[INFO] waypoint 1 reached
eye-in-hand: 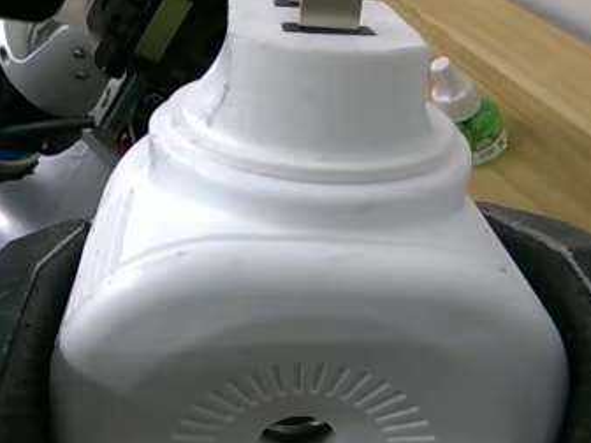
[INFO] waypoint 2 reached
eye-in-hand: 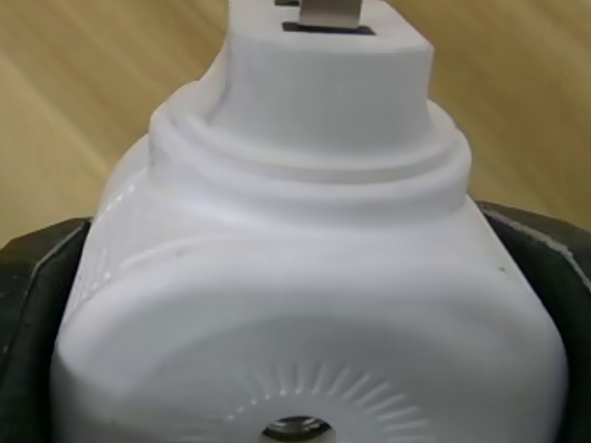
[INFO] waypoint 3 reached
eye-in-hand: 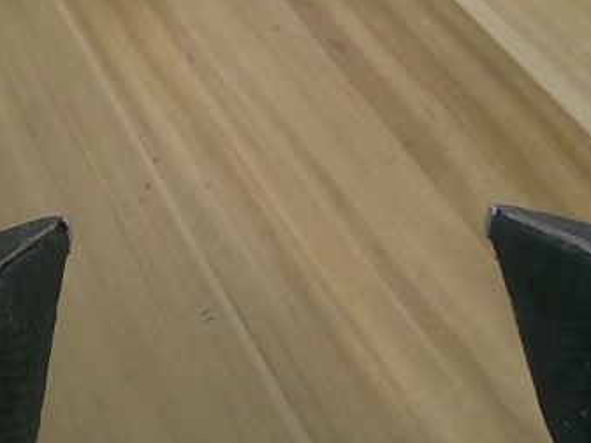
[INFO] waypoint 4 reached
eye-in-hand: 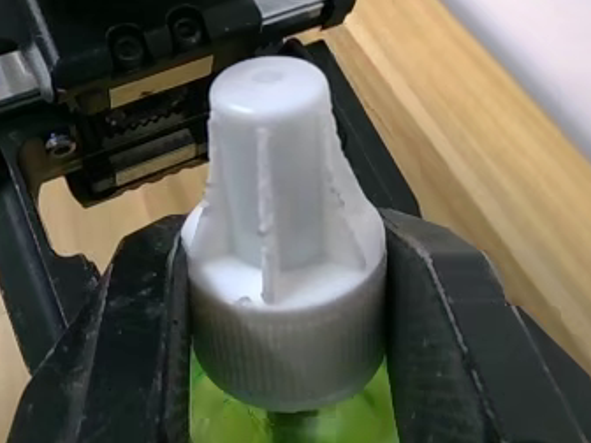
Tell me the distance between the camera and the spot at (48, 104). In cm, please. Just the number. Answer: 11.7
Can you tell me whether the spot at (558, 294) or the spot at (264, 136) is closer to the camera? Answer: spot at (264, 136)
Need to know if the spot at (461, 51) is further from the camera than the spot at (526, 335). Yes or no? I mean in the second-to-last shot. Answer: Yes.
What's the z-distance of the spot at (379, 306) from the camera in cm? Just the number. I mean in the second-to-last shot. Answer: 23.9
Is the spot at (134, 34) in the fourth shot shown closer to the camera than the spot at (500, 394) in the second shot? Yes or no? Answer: No.
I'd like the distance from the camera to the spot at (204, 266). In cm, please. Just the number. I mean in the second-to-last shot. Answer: 24.4
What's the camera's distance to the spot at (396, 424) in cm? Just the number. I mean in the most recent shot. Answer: 9.0
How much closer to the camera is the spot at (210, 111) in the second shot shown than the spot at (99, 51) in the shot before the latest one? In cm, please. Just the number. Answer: 21.4
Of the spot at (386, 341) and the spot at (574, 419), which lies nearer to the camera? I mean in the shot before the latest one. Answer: spot at (574, 419)
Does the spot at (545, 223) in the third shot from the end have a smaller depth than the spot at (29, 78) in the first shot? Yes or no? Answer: Yes.
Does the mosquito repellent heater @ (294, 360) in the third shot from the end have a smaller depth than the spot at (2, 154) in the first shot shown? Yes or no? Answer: Yes.
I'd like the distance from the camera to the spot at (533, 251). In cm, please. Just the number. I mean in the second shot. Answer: 8.5
